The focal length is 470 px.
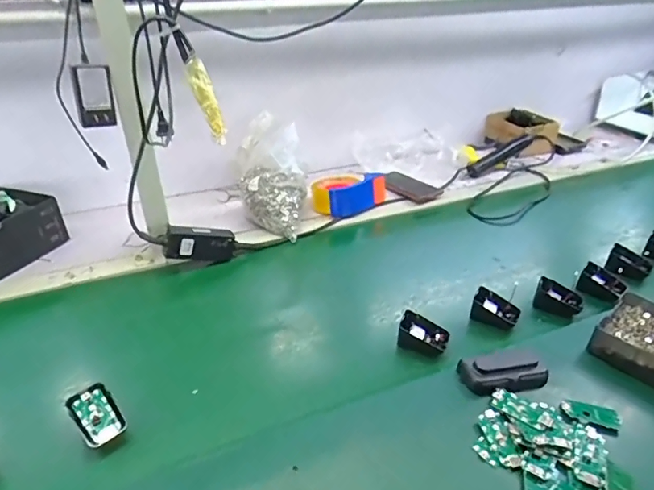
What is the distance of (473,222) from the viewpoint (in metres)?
0.993

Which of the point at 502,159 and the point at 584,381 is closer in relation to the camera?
the point at 584,381

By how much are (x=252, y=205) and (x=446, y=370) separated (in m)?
0.478

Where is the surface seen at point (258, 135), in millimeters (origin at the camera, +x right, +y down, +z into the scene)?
(-143, -229, 979)

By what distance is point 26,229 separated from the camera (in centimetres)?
81.2

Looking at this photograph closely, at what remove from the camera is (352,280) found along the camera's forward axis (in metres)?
0.905

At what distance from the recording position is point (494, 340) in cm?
67.1

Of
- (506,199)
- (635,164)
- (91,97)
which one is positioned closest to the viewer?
(91,97)

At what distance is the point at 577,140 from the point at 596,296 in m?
0.763

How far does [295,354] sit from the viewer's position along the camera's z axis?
0.843 m

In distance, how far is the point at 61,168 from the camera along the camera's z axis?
3.008 feet

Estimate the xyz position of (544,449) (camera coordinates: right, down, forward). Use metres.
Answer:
(0.236, 0.221, 0.505)

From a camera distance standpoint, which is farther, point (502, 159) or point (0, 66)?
point (502, 159)

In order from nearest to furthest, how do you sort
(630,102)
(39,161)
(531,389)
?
(531,389)
(39,161)
(630,102)

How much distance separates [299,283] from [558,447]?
1.654 ft

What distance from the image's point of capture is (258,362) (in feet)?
2.703

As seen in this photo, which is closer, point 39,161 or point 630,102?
point 39,161

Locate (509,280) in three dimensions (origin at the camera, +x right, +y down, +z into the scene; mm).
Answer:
(323, 63, 824)

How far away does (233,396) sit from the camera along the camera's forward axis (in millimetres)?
803

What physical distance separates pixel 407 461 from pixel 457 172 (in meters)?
0.830

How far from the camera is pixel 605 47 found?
1.433 meters

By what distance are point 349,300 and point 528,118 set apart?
2.724 feet

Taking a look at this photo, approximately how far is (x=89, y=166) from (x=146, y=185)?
0.240 m
